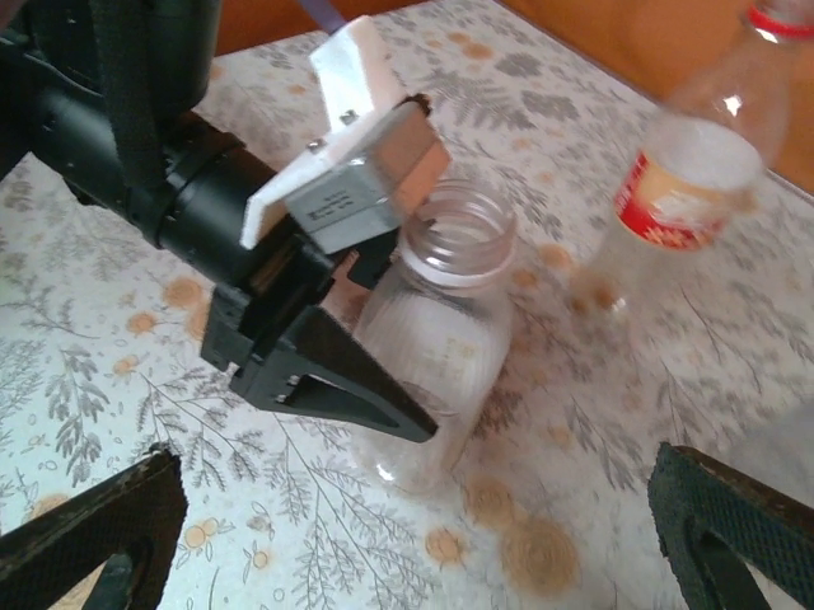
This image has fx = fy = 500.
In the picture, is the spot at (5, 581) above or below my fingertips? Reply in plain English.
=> The spot at (5, 581) appears below the fingertips in the picture.
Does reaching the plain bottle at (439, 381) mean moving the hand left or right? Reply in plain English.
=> Horizontally, the plain bottle at (439, 381) is offset from the gripper to the right.
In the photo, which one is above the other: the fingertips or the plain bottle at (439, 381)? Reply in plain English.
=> In the photo, the plain bottle at (439, 381) is above the fingertips.
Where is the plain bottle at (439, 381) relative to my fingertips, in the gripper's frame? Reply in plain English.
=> The TCP reaches the plain bottle at (439, 381) after a tool-frame translation of 1.0 cm to the right, 5.0 cm down and 10.2 cm forward.
